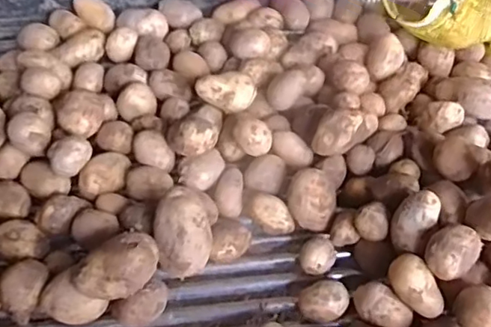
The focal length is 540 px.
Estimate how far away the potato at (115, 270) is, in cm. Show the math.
Edges: (80, 292), (155, 241)
Real span ≈ 10.3 cm
Span in pixels = √((155 - 80)² + (292 - 241)²) = 91 px
Depth = focal length × real span / span in pixels = 540 × 10.3 / 91 = 61.1 cm
